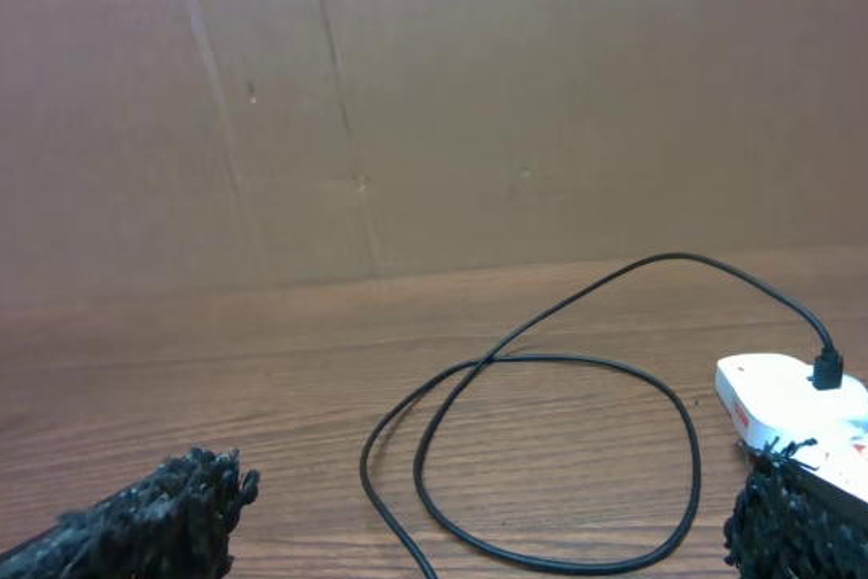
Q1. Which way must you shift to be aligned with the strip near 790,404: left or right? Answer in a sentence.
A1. From the hand's current position, the strip near 790,404 is to the right.

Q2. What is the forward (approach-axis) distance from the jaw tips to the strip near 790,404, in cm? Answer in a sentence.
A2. The along-axis distance from the fingertips to the strip near 790,404 works out to 16.7 centimeters.

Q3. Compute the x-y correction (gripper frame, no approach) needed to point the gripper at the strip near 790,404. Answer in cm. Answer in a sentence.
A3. The gripper should go 16.5 centimeters to the right and 11.0 centimeters down.

